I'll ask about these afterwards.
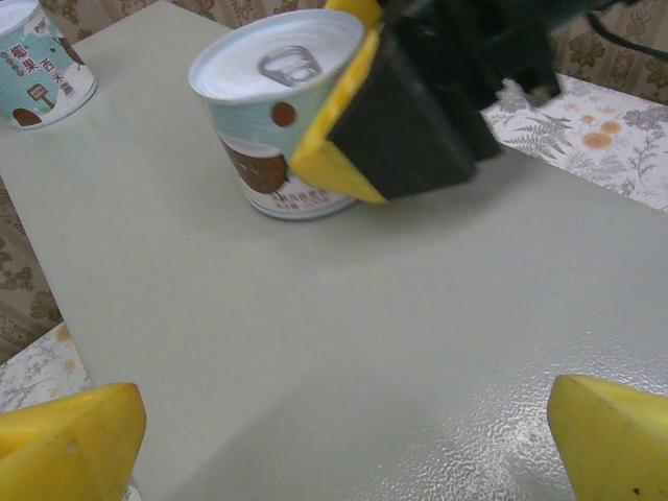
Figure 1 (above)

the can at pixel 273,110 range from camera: 15.1 cm.
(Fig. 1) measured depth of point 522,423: 12.4 cm.
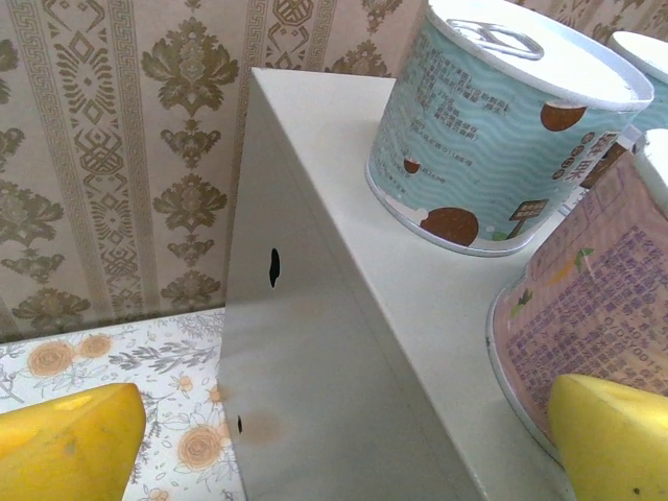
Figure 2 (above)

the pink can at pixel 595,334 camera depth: 8.6 cm.
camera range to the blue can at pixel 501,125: 11.3 cm.
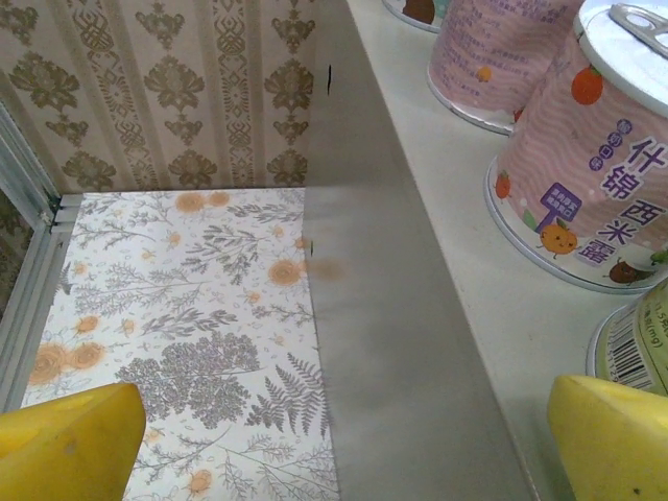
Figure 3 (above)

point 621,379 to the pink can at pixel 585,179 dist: 5.4 cm.
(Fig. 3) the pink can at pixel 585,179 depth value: 11.3 cm.
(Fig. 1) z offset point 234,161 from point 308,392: 3.9 cm.
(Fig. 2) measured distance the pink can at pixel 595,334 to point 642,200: 2.9 cm.
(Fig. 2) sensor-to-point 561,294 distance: 9.5 cm.
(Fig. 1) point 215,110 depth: 16.0 cm.
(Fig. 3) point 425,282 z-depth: 15.2 cm.
